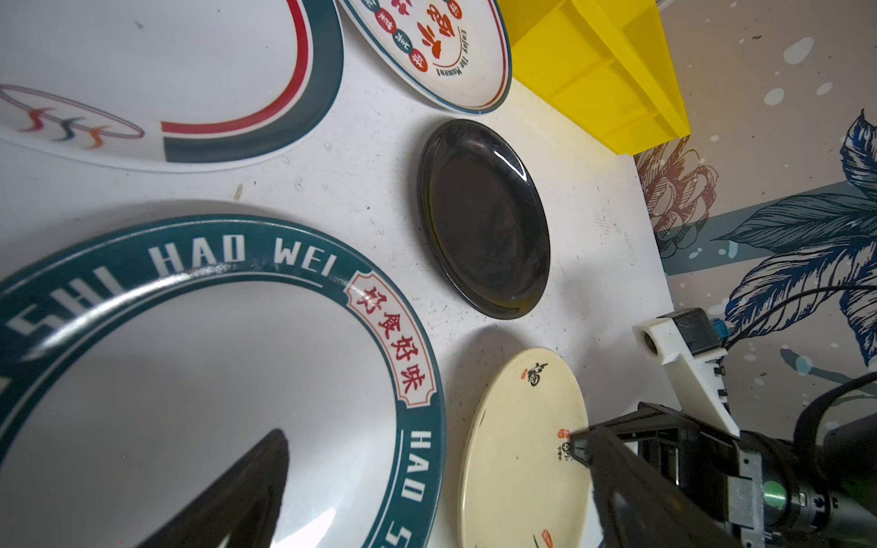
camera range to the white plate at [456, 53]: 28 cm
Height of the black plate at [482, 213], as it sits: 2 cm
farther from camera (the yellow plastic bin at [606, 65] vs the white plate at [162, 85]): the yellow plastic bin
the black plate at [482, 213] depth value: 25 cm
